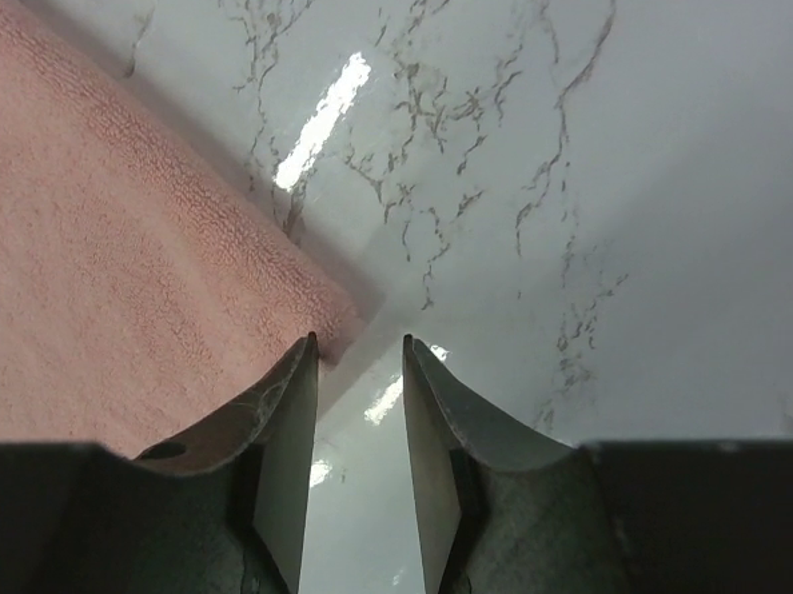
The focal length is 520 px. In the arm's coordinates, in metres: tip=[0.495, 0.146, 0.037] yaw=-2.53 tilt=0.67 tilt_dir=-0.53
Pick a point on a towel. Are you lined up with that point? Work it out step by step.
Towel: at (119, 294)
Where the gripper would land if lowered straight down: (380, 328)
Offset right in the picture ≈ -0.101 m
Offset up in the picture ≈ 0.004 m
Picture right, in the arm's axes = (cos(yaw), sin(yaw)) = (cos(-2.53), sin(-2.53)) = (-0.819, -0.574)
Picture up, in the arm's axes = (-sin(yaw), cos(yaw)) = (0.574, -0.819)
Move = offset right × picture right + offset up × picture up = -0.101 × (-0.819, -0.574) + 0.004 × (0.574, -0.819) = (0.085, 0.055) m
New position = tip + move = (0.495, 0.146) + (0.085, 0.055) = (0.580, 0.201) m
Length of the move = √(0.085² + 0.055²) = 0.101 m
Lined up (within 0.02 m)? 0.101 ≥ 0.02, so no
